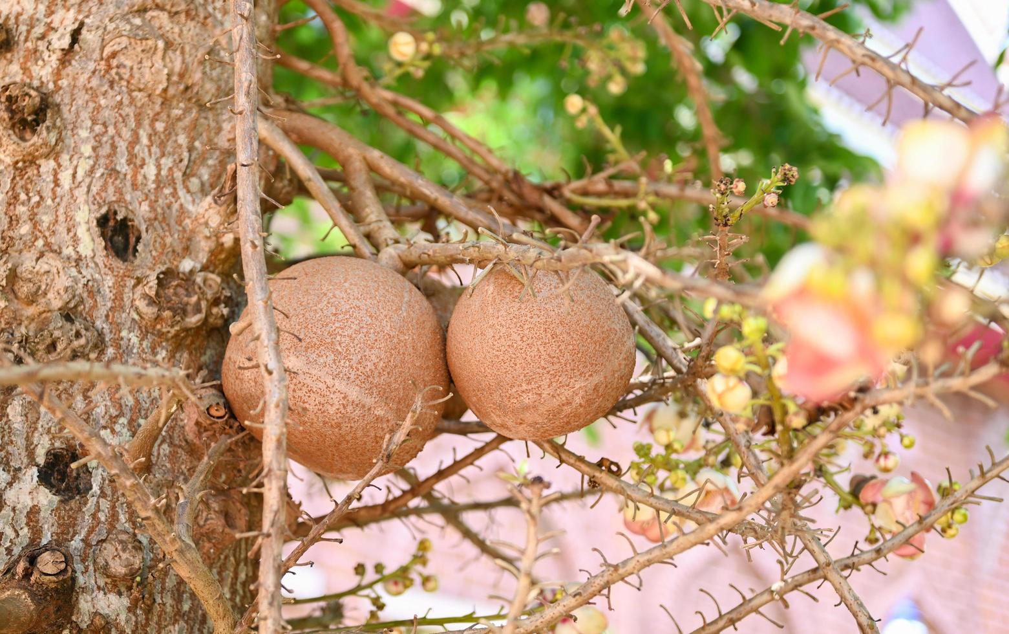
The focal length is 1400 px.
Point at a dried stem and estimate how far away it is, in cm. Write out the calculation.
Pixel: (569, 262)
Edge pixels: (390, 248), (754, 293)
Span in pixels = √((754 − 390)² + (293 − 248)²) = 367 px
Real span ≈ 25.5 cm
Depth = focal length × real span ÷ span in pixels = 1400 × 25.5 ÷ 367 = 97.3 cm
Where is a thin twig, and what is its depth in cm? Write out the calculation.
Pixel: (315, 185)
Edge pixels: (262, 119), (373, 259)
Span in pixels = √((373 − 262)² + (259 − 119)²) = 179 px
Real span ≈ 16.1 cm
Depth = focal length × real span ÷ span in pixels = 1400 × 16.1 ÷ 179 = 125.9 cm
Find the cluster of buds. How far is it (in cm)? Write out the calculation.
Pixel: (741, 189)
Edge pixels: (708, 210), (798, 173)
Span in pixels = √((798 − 708)² + (210 − 173)²) = 97 px
Real span ≈ 7.7 cm
Depth = focal length × real span ÷ span in pixels = 1400 × 7.7 ÷ 97 = 111.1 cm
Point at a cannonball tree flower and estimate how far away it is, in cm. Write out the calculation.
Pixel: (828, 326)
Edge pixels: (796, 248), (854, 381)
Span in pixels = √((854 − 796)² + (381 − 248)²) = 145 px
Real span ≈ 7.8 cm
Depth = focal length × real span ÷ span in pixels = 1400 × 7.8 ÷ 145 = 75.3 cm
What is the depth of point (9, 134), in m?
1.215
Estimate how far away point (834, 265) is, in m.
0.746
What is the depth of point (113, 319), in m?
1.206
